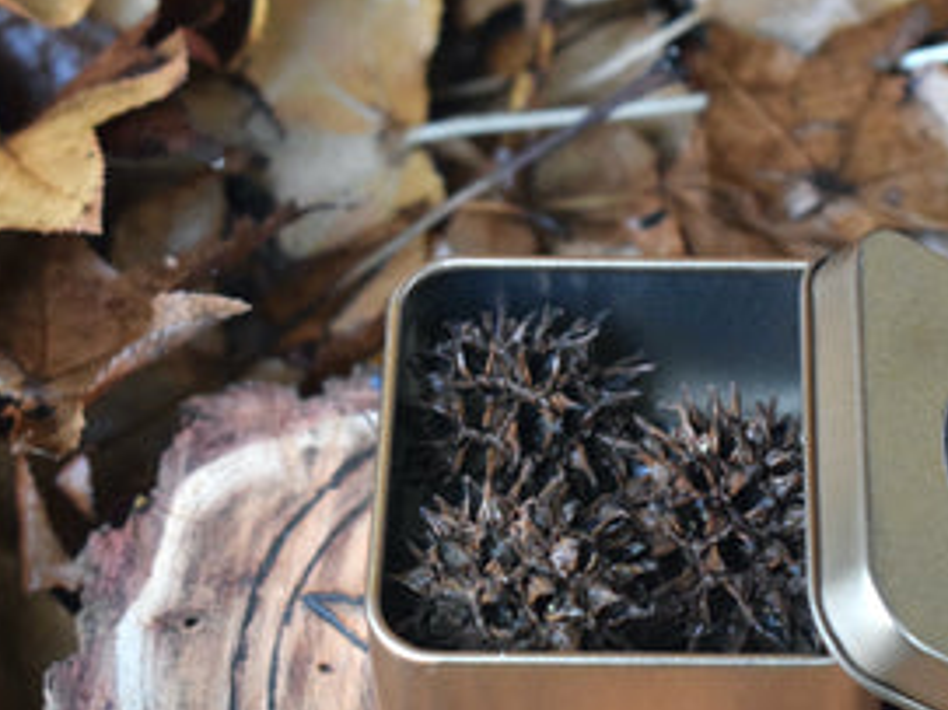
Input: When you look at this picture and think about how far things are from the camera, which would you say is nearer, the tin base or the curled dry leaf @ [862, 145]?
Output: tin base
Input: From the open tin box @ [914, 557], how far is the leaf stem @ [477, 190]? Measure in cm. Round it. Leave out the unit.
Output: 13
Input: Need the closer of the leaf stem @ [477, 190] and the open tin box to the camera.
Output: open tin box
